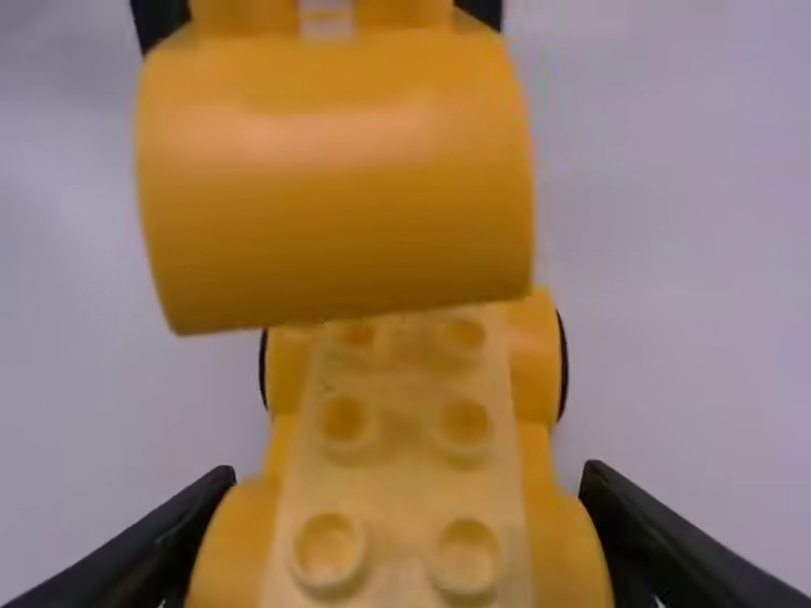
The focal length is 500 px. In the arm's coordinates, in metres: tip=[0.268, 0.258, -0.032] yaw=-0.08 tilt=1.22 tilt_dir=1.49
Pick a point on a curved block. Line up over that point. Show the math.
Curved block: pixel (337, 185)
Going straight down, the gripper lands at: (410, 492)
Error right in the picture ≈ -0.006 m
Error up in the picture ≈ -0.005 m, ignoring height (the point only appears above the landing spot because of the viewpoint)
Picture right, in the arm's axes = (cos(yaw), sin(yaw)) = (cos(-0.08), sin(-0.08)) = (0.997, -0.080)
Picture up, in the arm's axes = (-sin(yaw), cos(yaw)) = (0.080, 0.997)
Move = error right · picture right + error up · picture up = -0.006 · (0.997, -0.080) + (-0.005) · (0.080, 0.997) = (-0.006, -0.005) m
Goal = tip + move = (0.268, 0.258) + (-0.006, -0.005) = (0.262, 0.253) m
Length of the move = √((-0.006)² + (-0.005)²) = 0.008 m
Already lined up (within 0.02 m)? 0.008 < 0.02, so yes
